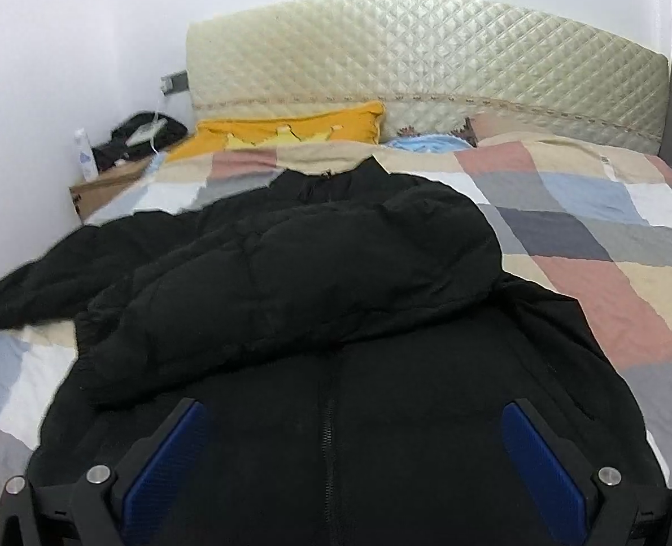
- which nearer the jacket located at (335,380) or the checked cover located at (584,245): The jacket
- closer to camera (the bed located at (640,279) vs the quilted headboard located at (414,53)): The bed
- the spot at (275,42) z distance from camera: 95.1 centimeters
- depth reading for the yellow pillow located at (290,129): 91.2 centimeters
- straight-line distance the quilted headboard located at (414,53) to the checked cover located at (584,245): 77.4 centimeters
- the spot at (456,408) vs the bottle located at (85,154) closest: The spot at (456,408)
